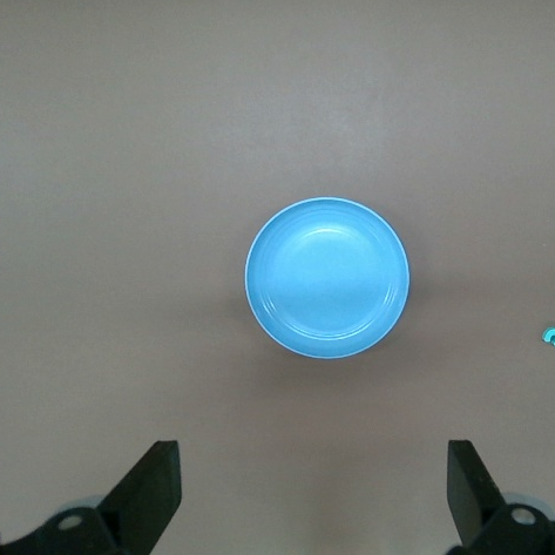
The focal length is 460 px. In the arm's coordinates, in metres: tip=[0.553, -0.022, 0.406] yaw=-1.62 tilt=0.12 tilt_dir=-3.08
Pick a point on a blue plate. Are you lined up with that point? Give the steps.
Blue plate: pixel (325, 276)
Going straight down, the gripper lands at: (331, 262)
Offset right in the picture ≈ -0.007 m
Offset up in the picture ≈ -0.018 m
Picture right, in the arm's axes = (cos(yaw), sin(yaw)) = (cos(-1.62), sin(-1.62)) = (-0.049, -0.999)
Picture up, in the arm's axes = (-sin(yaw), cos(yaw)) = (0.999, -0.049)
Move = offset right · picture right + offset up · picture up = -0.007 · (-0.049, -0.999) + (-0.018) · (0.999, -0.049) = (-0.018, 0.008) m
New position = tip + move = (0.553, -0.022) + (-0.018, 0.008) = (0.535, -0.014) m
Length of the move = √((-0.018)² + 0.008²) = 0.01970 m
Lined up (within 0.02 m)? 0.01970 < 0.02, so yes
